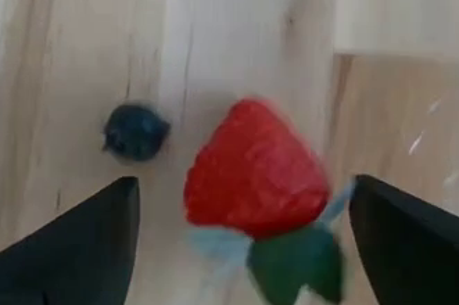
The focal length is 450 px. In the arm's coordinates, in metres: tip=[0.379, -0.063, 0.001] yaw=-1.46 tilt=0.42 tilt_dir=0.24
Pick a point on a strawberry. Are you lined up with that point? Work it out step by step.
Strawberry: at (257, 187)
Spot straight below the gripper: (250, 195)
Error right in the picture ≈ 0.000 m
Error up in the picture ≈ 0.004 m
Picture right, in the arm's axes = (cos(yaw), sin(yaw)) = (cos(-1.46), sin(-1.46)) = (0.111, -0.994)
Picture up, in the arm's axes = (-sin(yaw), cos(yaw)) = (0.994, 0.111)
Move = error right × picture right + error up × picture up = 0.000 × (0.111, -0.994) + 0.004 × (0.994, 0.111) = (0.004, 0.000) m
New position = tip + move = (0.379, -0.063) + (0.004, 0.000) = (0.383, -0.063) m
Distance to move = √(0.004² + 0.000²) = 0.004 m
Lined up (within 0.02 m)? 0.004 < 0.02, so yes
